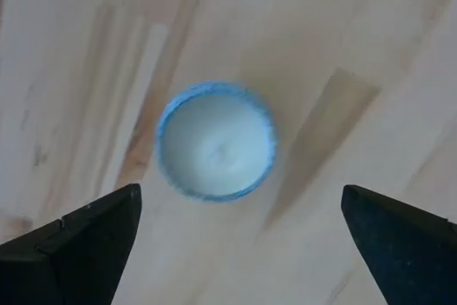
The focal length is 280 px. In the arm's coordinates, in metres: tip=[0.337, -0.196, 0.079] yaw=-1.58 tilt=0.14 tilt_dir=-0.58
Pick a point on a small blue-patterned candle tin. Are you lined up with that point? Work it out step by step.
Small blue-patterned candle tin: at (216, 139)
Spot straight below the gripper: (226, 165)
Offset right in the image ≈ -0.006 m
Offset up in the image ≈ 0.015 m
Image right, in the arm's axes = (cos(yaw), sin(yaw)) = (cos(-1.58), sin(-1.58)) = (-0.009, -1.000)
Image up, in the arm's axes = (-sin(yaw), cos(yaw)) = (1.000, -0.009)
Move = offset right * image right + offset up * image up = -0.006 * (-0.009, -1.000) + 0.015 * (1.000, -0.009) = (0.015, 0.006) m
Target = tip + move = (0.337, -0.196) + (0.015, 0.006) = (0.352, -0.190) m
Distance to move = sqrt(0.015^2 + 0.006^2) = 0.016 m
Lined up (within 0.02 m)? 0.016 < 0.02, so yes
